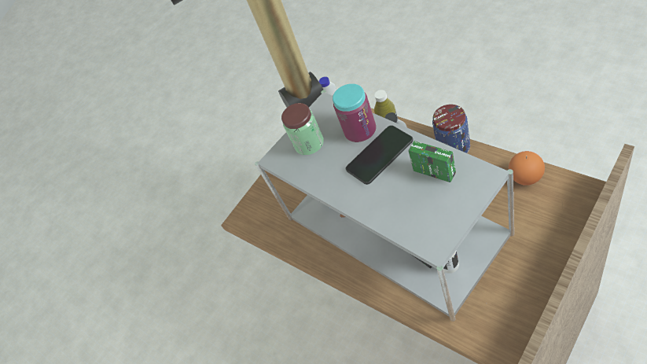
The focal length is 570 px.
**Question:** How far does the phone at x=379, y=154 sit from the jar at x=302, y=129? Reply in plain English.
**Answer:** The jar at x=302, y=129 and the phone at x=379, y=154 are 0.6 feet apart.

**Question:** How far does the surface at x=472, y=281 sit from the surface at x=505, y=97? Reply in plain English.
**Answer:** The surface at x=505, y=97 and the surface at x=472, y=281 are 4.3 feet apart.

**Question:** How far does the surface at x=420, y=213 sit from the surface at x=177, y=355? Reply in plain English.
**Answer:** The surface at x=177, y=355 and the surface at x=420, y=213 are 4.4 feet apart.

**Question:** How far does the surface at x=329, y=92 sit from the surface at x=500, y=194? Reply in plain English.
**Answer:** The surface at x=500, y=194 and the surface at x=329, y=92 are 1.9 feet apart.

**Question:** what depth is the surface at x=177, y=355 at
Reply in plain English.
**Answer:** The surface at x=177, y=355 has a depth from the camera of 6.9 feet.

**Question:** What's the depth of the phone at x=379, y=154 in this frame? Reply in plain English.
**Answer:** The camera is separated from the phone at x=379, y=154 by 4.1 feet.

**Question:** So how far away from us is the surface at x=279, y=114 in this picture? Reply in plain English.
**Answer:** The distance from the camera to the surface at x=279, y=114 is 8.8 feet.

